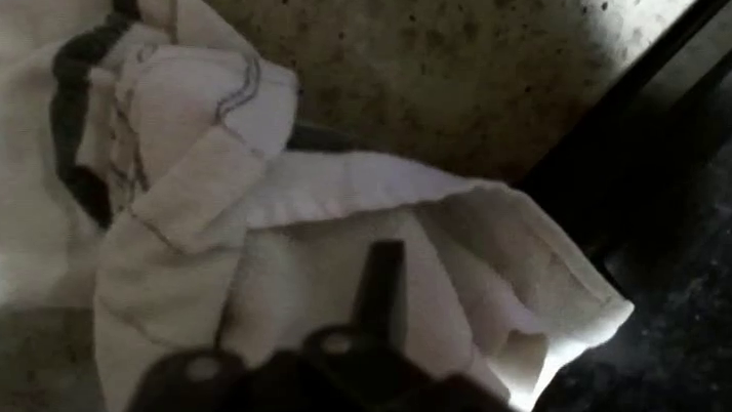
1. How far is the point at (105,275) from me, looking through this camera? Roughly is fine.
23 centimetres.
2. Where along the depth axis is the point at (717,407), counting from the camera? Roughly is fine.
26 centimetres.
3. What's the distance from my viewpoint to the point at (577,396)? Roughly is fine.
27 centimetres.
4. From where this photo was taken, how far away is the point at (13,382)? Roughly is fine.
35 centimetres.
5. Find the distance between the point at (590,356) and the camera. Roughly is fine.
26 centimetres.
